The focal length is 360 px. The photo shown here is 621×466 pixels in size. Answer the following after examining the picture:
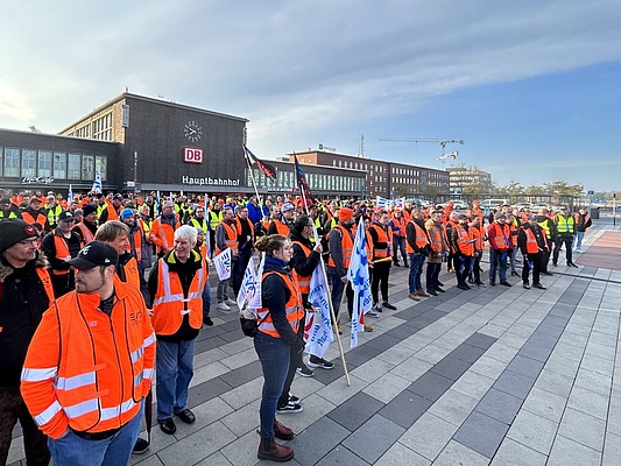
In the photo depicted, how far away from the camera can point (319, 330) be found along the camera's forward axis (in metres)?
4.71

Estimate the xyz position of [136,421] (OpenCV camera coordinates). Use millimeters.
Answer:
(-1083, 1172, 2136)

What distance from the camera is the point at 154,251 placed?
37.8 feet

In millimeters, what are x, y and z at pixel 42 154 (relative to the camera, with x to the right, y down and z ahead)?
(-29057, -8528, 36046)

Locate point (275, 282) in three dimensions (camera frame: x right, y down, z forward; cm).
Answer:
(-31, 42, 307)

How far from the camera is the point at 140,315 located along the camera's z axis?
219 centimetres

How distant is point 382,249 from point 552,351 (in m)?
3.29

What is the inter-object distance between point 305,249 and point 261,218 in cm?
936

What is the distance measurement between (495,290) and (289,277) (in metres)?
8.89

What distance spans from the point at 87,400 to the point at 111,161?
47.9 metres

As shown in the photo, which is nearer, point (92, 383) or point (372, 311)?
point (92, 383)

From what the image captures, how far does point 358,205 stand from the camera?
503 inches

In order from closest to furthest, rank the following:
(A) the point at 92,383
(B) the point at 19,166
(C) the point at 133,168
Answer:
(A) the point at 92,383, (B) the point at 19,166, (C) the point at 133,168

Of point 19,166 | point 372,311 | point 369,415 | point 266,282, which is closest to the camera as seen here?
point 266,282

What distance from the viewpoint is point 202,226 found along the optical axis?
9812 millimetres

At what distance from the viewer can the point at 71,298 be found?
187 centimetres

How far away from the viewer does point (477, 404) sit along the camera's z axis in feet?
14.7

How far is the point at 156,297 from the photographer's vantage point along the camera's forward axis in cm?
332

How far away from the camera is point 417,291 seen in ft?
30.4

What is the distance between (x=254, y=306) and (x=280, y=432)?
1.38 m

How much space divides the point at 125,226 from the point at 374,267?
18.3 ft

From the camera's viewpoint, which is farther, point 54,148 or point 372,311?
point 54,148

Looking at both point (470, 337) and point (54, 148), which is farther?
point (54, 148)
